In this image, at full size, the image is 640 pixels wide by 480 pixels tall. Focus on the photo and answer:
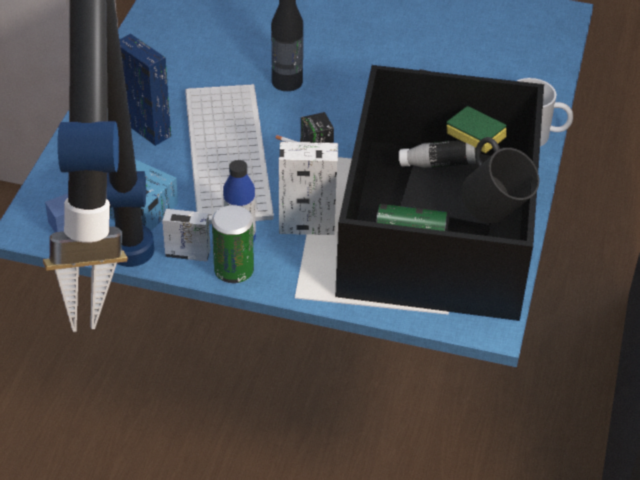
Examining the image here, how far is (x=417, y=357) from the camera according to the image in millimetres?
3252

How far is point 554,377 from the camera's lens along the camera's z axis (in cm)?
321.7

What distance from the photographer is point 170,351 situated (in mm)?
3249

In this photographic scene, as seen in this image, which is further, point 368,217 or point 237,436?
point 237,436

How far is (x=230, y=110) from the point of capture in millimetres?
2569

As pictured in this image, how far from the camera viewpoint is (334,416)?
312.4 centimetres

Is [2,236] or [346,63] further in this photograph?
[346,63]

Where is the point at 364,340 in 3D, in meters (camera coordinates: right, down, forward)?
(0.105, 0.237, 3.286)

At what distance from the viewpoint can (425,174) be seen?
7.937 feet

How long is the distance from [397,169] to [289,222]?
0.253m

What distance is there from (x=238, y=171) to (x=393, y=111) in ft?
1.222

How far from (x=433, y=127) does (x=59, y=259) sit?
1012mm

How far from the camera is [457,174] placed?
2.421m

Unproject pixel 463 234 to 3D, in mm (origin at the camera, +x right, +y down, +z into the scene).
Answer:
(220, -8, 2128)

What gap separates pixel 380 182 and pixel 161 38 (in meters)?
0.592

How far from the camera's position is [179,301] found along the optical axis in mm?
3362

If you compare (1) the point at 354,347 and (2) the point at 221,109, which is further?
(1) the point at 354,347
